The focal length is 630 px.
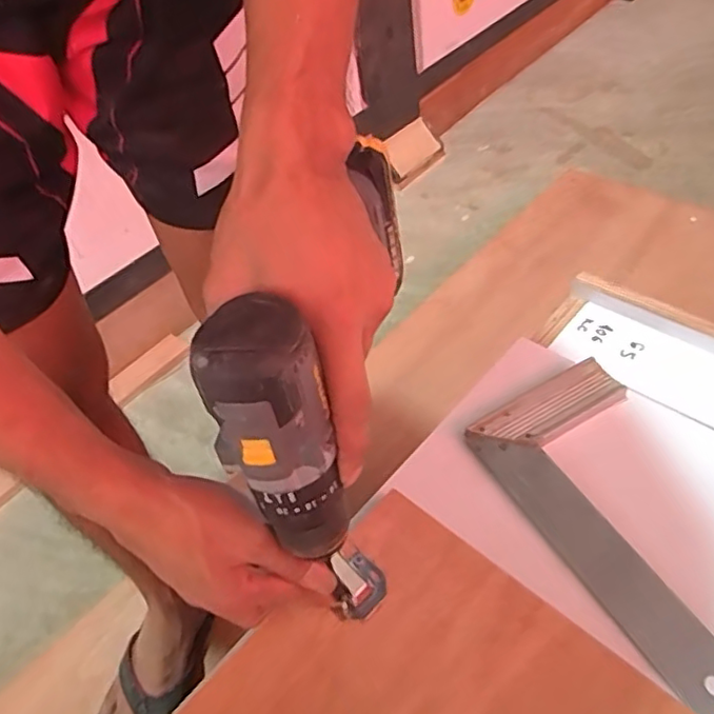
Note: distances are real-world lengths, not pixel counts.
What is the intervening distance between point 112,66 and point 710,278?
3.805 feet

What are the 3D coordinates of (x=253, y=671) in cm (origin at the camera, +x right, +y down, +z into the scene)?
(-6.6, 20.2, 40.7)

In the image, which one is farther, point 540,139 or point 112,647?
point 540,139

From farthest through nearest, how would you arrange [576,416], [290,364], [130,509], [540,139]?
[540,139], [576,416], [130,509], [290,364]

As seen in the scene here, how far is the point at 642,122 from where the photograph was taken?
5.498 feet

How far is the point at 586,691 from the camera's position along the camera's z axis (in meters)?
0.375

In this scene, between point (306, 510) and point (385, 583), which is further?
point (385, 583)

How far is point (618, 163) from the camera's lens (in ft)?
5.308

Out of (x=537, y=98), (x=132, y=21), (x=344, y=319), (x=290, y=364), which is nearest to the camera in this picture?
(x=290, y=364)

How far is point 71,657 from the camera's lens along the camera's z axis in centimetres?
87.1

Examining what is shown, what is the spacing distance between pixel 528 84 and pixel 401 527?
5.941 feet

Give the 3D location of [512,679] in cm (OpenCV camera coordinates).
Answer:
(9.6, 19.9, 38.7)

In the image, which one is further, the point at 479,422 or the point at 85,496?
the point at 479,422

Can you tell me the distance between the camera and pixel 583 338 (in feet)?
2.013

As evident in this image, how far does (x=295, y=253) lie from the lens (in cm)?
29.1

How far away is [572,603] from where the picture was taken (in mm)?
429

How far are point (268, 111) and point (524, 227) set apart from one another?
1.161 meters

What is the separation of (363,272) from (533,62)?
1.992m

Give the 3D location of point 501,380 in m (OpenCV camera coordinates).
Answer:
(0.130, 0.021, 0.560)

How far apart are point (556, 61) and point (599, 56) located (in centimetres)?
13.4

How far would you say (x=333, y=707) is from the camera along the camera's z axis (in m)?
0.390

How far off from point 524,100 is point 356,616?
70.38 inches

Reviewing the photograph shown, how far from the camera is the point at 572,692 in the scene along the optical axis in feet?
1.235
